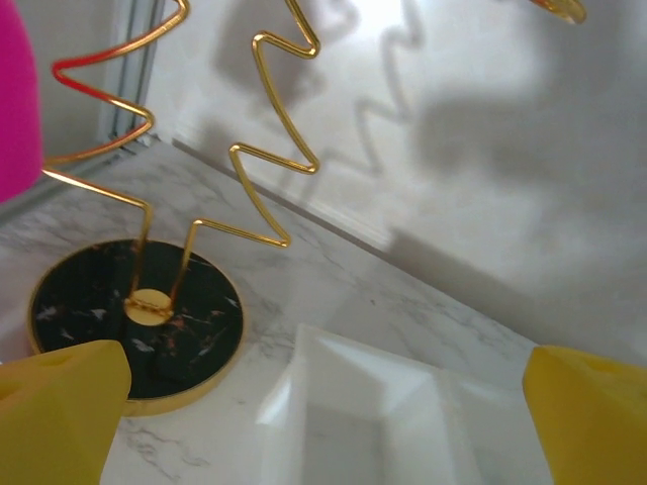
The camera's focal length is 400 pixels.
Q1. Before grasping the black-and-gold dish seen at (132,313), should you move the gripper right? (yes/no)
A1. no

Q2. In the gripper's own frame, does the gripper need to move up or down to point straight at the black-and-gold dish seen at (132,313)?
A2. down

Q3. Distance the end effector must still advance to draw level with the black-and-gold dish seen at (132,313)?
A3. about 159 millimetres

